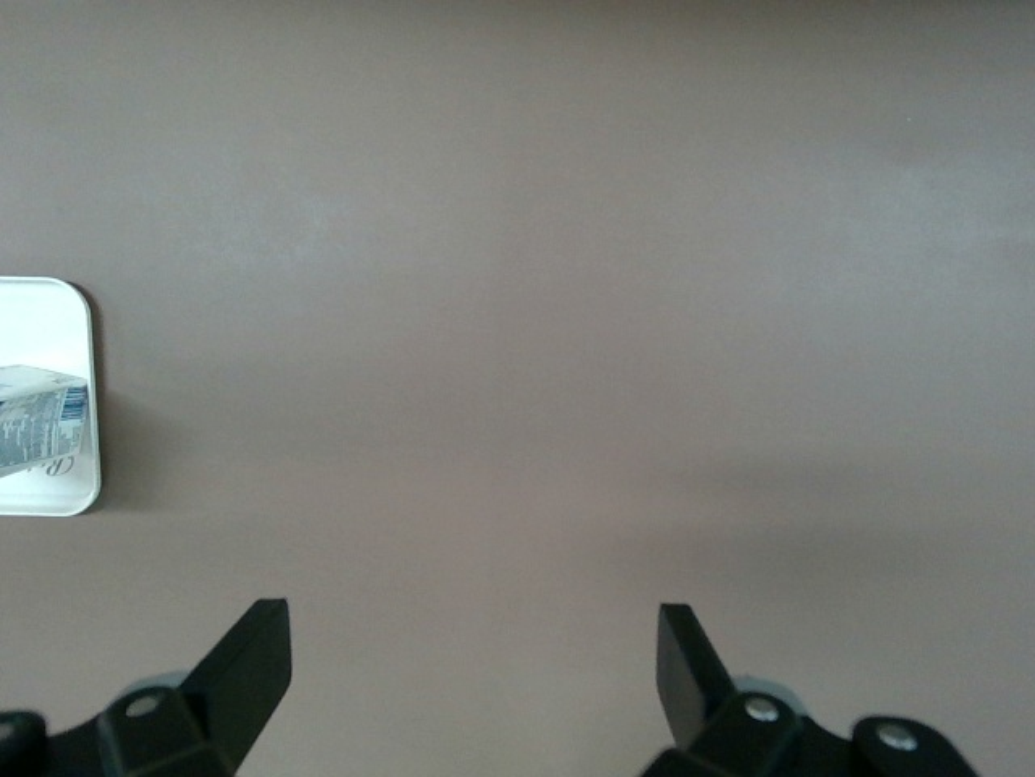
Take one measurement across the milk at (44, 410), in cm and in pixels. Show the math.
Actual span ≈ 8.3 cm
Endpoints: (44, 369), (44, 463)
Span in the image = 463 - 369 = 94 px
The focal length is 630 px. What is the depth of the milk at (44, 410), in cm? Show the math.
Depth = focal length * actual span / span in the image = 630 * 8.3 / 94 = 55.6 cm
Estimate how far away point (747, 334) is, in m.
0.56
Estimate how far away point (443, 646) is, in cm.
60.7
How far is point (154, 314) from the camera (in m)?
0.57
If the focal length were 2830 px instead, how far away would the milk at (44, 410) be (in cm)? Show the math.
Depth = focal length * actual span / span in the image = 2830 * 8.3 / 94 = 249.9 cm
